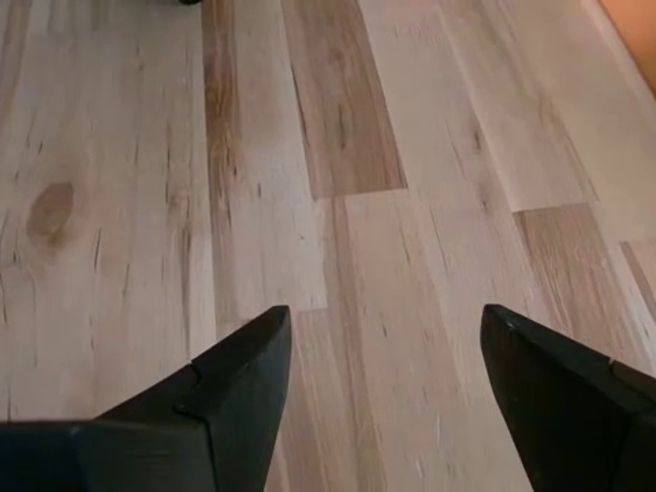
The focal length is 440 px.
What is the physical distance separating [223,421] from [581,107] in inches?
9.37

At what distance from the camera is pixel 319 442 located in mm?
157

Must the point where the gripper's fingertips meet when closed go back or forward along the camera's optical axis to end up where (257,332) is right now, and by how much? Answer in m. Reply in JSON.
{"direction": "back", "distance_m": 0.018}

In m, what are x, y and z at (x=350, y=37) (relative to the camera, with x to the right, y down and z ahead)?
(0.013, -0.113, 0.240)

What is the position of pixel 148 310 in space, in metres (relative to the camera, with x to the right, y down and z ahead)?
(-0.070, 0.025, 0.176)

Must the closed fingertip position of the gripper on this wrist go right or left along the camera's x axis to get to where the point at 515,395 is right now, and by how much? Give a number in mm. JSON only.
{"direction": "right", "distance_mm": 22}

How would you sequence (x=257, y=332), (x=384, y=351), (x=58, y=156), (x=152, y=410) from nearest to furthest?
(x=152, y=410), (x=257, y=332), (x=384, y=351), (x=58, y=156)

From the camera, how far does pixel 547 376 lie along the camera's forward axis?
0.076 m

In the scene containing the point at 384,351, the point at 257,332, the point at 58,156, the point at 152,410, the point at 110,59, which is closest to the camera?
the point at 152,410

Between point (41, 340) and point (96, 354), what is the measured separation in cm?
2.2

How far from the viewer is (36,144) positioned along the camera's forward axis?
0.677ft

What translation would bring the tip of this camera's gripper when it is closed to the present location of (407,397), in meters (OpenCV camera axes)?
(0.014, 0.038, 0.055)

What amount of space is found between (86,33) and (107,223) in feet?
0.378

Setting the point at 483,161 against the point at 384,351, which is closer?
the point at 384,351

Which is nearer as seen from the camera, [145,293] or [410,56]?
[145,293]

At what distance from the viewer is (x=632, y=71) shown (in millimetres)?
235

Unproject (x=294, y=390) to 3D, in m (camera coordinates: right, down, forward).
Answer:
(-0.012, 0.053, 0.164)

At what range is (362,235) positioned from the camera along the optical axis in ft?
0.626

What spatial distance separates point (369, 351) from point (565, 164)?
133mm

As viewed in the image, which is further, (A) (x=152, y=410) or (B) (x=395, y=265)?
(B) (x=395, y=265)

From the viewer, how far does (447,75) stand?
0.230 m

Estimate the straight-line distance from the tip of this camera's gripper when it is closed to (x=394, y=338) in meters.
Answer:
0.067

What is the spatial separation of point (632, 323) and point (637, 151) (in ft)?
0.302

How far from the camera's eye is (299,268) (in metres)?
0.184

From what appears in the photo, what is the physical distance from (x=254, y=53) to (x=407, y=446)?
19.9 centimetres

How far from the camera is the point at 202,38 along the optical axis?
0.236 meters

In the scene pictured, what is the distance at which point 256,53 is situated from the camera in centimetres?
23.3
